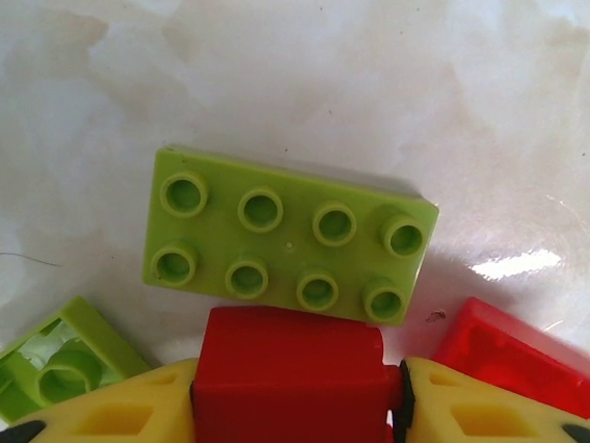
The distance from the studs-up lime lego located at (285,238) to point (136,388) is 4.1 cm.
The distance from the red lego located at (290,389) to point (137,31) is 8.0 cm.
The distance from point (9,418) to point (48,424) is 5.0 cm.
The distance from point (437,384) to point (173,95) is 8.2 cm.
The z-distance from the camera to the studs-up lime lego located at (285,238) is 9.0 cm.
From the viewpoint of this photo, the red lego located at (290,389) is 7.6 cm away.
